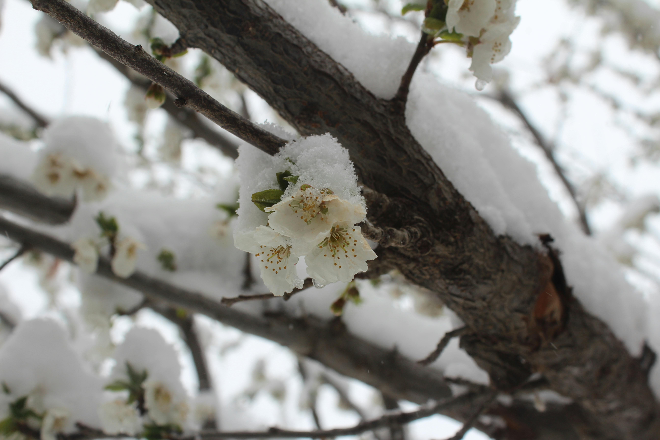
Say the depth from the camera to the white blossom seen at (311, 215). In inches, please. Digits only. 5.4
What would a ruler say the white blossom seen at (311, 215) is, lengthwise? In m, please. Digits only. 0.028
